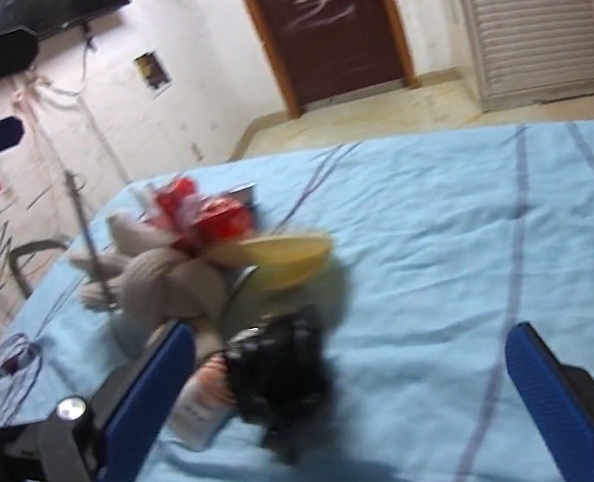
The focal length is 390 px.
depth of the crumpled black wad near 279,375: 15 cm
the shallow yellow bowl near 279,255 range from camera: 22 cm
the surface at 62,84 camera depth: 116 cm
